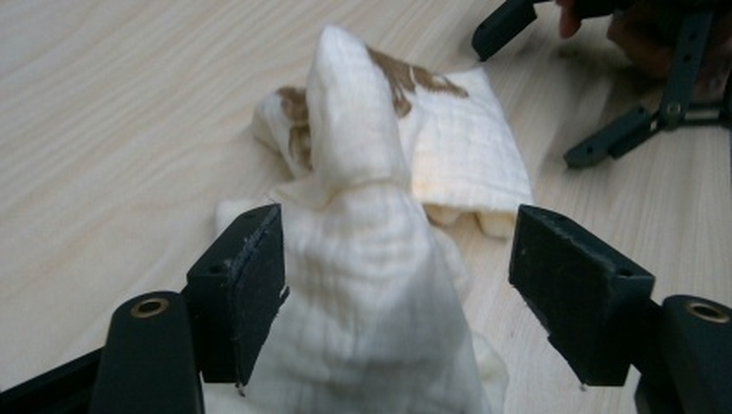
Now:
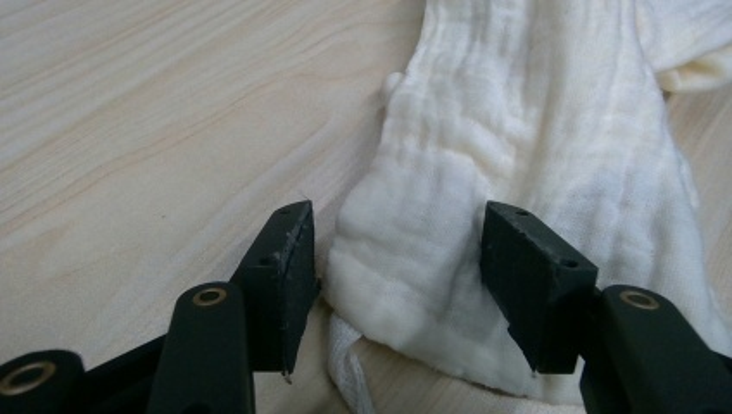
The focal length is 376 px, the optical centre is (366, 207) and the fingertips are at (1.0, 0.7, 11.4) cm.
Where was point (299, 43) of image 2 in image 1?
[137, 174]
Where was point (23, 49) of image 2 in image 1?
out of view
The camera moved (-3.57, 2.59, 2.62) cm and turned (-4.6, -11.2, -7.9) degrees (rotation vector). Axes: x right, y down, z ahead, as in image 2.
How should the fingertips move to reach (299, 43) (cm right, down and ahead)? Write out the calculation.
Match in image 1: (137, 174)
Lens distortion: small
Without the rotation = (137, 174) rotated by (4.6, 11.2, 7.9) degrees = (234, 124)
Shift in y = 124 - 43 = 81 px
Pixels from centre = 124 - 207 = -83 px
Depth = (focal length * move down - pixels from centre * move ahead) / shift = (376 * 2.59 - (-83) * 2.62) / 81 = (973.84 - (-217.46)) / 81 = 1191.3 / 81 = 14.7 cm
Right of the camera = (x - centre x) * depth / focal length = (299 - 366) * 14.7 / 376 = -2.6 cm
Down from the camera = (y - centre y) * depth / focal length = (43 - 207) * 14.7 / 376 = -6.4 cm
Offset = (right, down, depth) - fingertips = (-2.6, -6.4, 14.7) - (1.0, 0.7, 11.4) = (-3.6, -7.1, 3.3) cm
Would closing now pinch that exact spot? no
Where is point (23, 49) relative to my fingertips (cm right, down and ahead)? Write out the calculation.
Match in image 1: out of view, so can't triangulate
Depth by eye ≈ 14.0 cm
Right of the camera = (x - centre x) * depth / focal length = (23 - 366) * 14.0 / 376 = -12.8 cm
Down from the camera = (y - centre y) * depth / focal length = (49 - 207) * 14.0 / 376 = -5.9 cm
Offset = (right, down, depth) - fingertips = (-12.8, -5.9, 14.0) - (1.0, 0.7, 11.4) = (-13.8, -6.6, 2.6) cm
Would closing now pinch that exact spot? no
